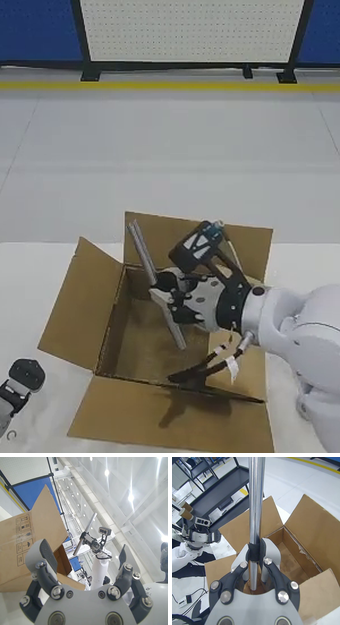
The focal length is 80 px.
Input: Looking at this photo, is the spot at (325, 533) or the shiny metal rod @ (255, 504) farther from where the picture was taken?
Output: the spot at (325, 533)
Input: Identify the one closer to the camera: the spot at (220, 468) or the spot at (278, 476).
Output: the spot at (278, 476)
Input: Could you work out the distance between the shiny metal rod @ (255, 504) and the spot at (250, 474) in metres?
Output: 0.030 m
Input: What is the distance between the camera and the spot at (189, 518) in metres?
Output: 0.642 m
